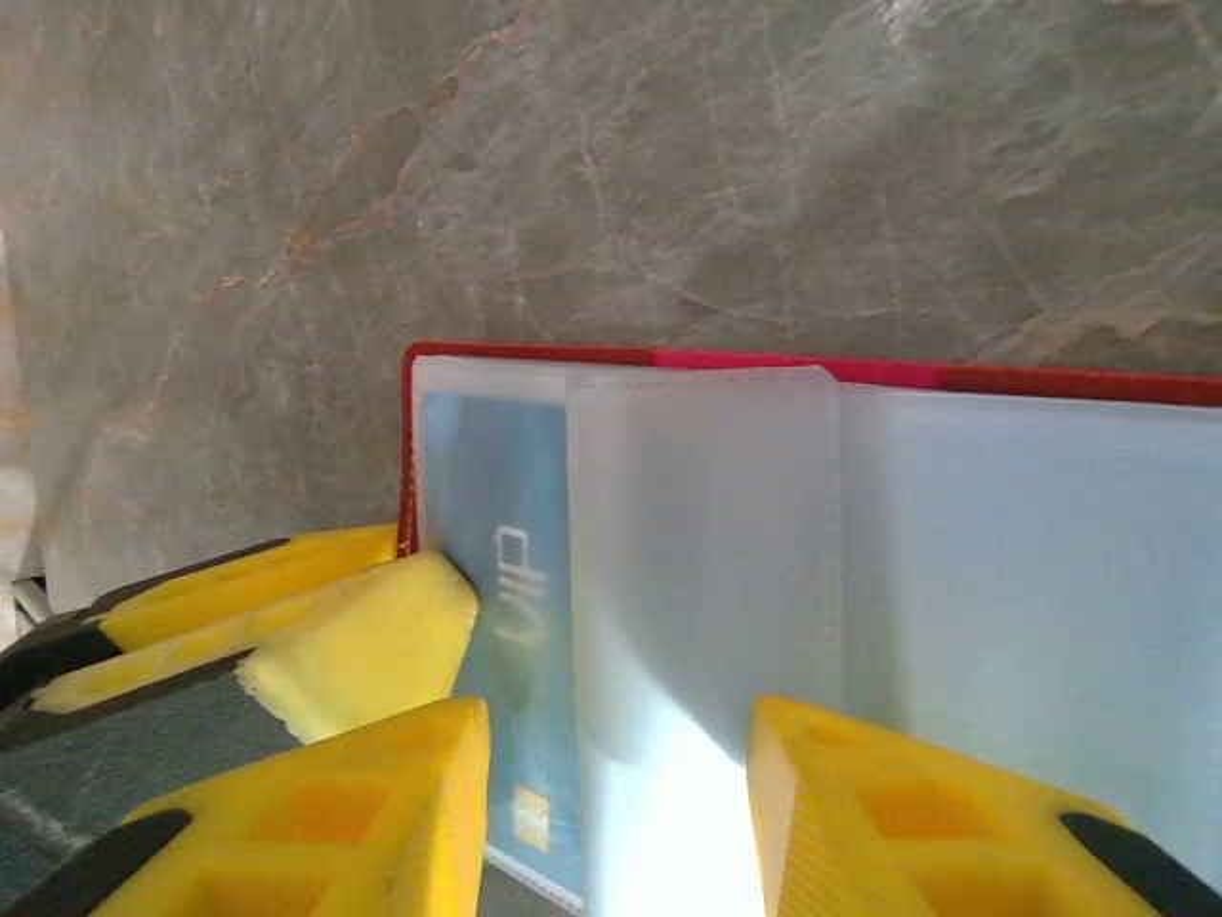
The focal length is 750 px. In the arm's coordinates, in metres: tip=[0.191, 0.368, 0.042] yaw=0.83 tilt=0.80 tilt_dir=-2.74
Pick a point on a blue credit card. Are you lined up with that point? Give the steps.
Blue credit card: at (489, 453)
Spot straight below the gripper: (686, 696)
Error right in the picture: about -0.042 m
Error up in the picture: about 0.029 m
Picture right, in the arm's axes = (cos(yaw), sin(yaw)) = (cos(0.83), sin(0.83)) = (0.675, 0.738)
Picture up, in the arm's axes = (-sin(yaw), cos(yaw)) = (-0.738, 0.675)
Move = error right * picture right + error up * picture up = -0.042 * (0.675, 0.738) + 0.029 * (-0.738, 0.675) = (-0.050, -0.011) m
Goal = tip + move = (0.191, 0.368) + (-0.050, -0.011) = (0.141, 0.357) m
Length of the move = sqrt((-0.050)^2 + (-0.011)^2) = 0.051 m
Lined up (within 0.02 m)? 0.051 >= 0.02, so no
